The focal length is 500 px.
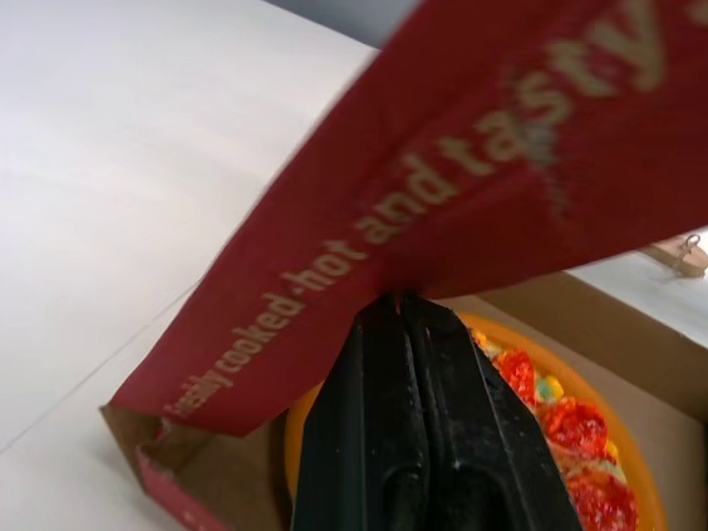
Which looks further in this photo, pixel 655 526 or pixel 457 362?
pixel 655 526

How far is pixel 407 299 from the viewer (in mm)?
84

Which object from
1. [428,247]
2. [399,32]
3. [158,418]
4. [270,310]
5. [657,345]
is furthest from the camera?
[657,345]

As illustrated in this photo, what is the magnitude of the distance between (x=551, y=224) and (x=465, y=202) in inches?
0.53

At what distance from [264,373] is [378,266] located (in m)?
0.06

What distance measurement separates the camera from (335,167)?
77mm

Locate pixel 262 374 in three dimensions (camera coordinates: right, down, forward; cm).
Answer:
(-2.5, 3.0, 13.4)

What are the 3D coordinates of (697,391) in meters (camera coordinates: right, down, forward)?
(0.211, 0.077, 0.298)

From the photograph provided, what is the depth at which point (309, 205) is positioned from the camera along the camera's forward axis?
3.29 inches

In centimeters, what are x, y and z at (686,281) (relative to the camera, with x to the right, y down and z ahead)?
(29.3, 1.4, 42.8)

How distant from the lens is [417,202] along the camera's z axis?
0.08 metres

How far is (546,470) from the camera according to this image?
58 mm

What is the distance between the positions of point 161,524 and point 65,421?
6.6 centimetres

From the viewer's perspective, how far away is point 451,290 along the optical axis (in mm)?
94

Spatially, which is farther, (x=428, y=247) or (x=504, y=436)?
(x=428, y=247)

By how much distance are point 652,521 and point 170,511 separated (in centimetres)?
20.8

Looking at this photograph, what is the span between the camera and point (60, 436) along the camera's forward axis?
0.21 metres

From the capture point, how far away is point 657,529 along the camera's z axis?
21.5cm

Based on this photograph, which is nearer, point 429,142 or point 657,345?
point 429,142

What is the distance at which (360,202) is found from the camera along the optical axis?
8.0cm

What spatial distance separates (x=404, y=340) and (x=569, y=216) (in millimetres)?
30

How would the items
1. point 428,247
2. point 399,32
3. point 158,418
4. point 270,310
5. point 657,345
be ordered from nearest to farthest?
point 399,32, point 428,247, point 270,310, point 158,418, point 657,345
